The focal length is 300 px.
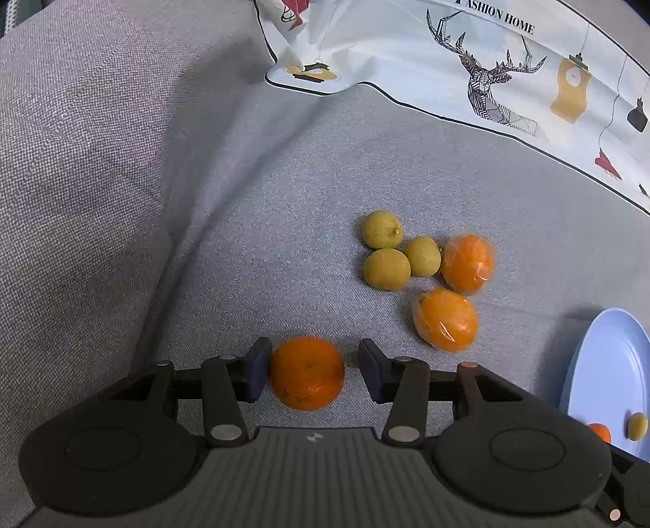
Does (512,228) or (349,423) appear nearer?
(349,423)

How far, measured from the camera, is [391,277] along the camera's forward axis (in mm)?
178

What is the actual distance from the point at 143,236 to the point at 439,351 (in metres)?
0.178

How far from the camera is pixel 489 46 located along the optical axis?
0.280 meters

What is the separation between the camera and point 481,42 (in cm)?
28.0

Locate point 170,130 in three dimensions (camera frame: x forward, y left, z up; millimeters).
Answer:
(118, 69, 66)

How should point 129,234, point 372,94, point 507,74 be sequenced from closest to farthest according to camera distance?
point 129,234, point 372,94, point 507,74

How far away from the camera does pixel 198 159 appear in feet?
0.600

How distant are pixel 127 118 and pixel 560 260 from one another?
13.01 inches

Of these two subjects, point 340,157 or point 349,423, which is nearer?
point 349,423

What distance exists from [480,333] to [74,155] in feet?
0.793

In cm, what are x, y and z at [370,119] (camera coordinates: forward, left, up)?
(25.1, -4.8, 14.1)

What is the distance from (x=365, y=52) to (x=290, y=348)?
1.225ft

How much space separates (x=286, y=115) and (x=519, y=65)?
351 millimetres

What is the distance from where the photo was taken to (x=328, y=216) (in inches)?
8.25

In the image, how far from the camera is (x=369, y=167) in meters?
0.231

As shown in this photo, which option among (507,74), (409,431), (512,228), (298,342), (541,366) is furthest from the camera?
(507,74)

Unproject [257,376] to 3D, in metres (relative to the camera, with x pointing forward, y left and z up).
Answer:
(0.108, 0.023, -0.039)

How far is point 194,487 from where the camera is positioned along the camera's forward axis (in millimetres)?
42

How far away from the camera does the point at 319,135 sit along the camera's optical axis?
0.236 metres

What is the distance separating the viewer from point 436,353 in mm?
176

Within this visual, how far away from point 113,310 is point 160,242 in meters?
0.044

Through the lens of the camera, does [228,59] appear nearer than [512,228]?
Yes
